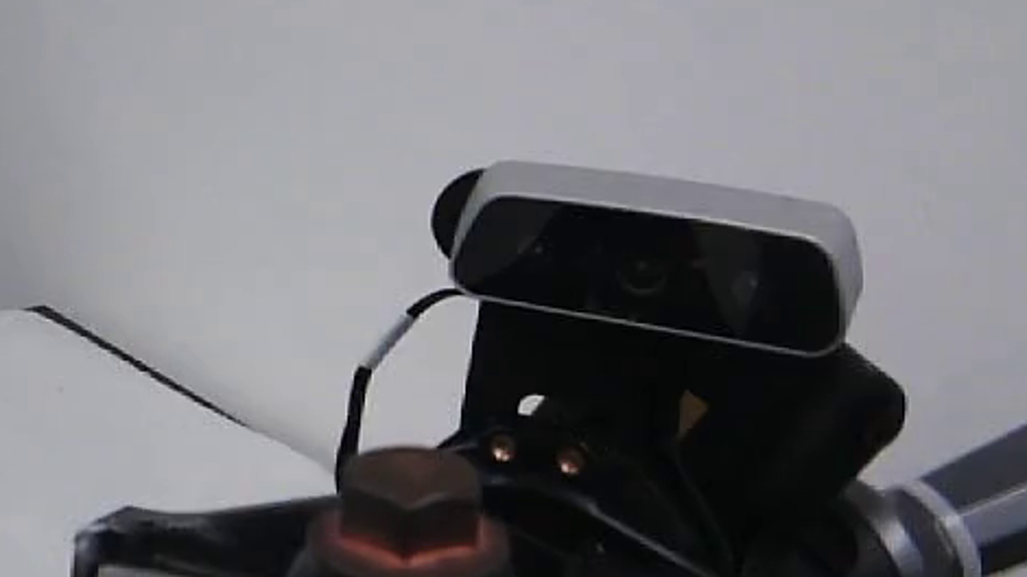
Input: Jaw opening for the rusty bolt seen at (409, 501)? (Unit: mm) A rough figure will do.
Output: 14 mm.
